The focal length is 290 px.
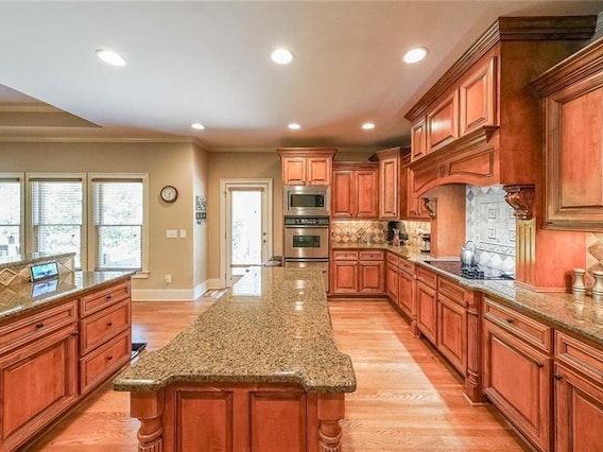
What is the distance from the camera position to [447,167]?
282 cm

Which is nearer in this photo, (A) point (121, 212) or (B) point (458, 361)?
(B) point (458, 361)

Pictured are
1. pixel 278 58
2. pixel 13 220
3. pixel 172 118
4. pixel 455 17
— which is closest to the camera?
pixel 455 17

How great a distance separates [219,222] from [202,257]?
752 millimetres

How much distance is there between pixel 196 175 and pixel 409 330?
4111 mm

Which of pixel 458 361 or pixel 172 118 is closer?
pixel 458 361

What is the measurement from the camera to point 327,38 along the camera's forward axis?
2.11m

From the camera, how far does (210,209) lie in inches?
226

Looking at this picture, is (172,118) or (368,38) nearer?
(368,38)

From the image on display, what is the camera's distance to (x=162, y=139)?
489 cm

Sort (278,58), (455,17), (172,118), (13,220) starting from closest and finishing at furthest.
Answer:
(455,17) < (278,58) < (172,118) < (13,220)

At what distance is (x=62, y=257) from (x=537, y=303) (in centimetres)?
363

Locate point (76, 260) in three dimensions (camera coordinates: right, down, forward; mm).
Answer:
(-3712, 571, 4844)

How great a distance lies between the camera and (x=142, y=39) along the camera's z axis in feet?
6.95

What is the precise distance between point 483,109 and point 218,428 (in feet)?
8.27

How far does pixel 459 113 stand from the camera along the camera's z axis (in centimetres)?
251

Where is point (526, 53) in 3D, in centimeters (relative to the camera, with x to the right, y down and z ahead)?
(152, -117, 200)

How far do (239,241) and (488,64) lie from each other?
15.5 feet

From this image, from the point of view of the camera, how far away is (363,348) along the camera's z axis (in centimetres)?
317

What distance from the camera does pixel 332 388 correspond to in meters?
0.93

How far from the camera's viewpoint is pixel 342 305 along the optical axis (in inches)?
184

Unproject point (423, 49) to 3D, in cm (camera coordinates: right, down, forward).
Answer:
(93, -136, 226)

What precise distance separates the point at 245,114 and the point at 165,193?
220cm
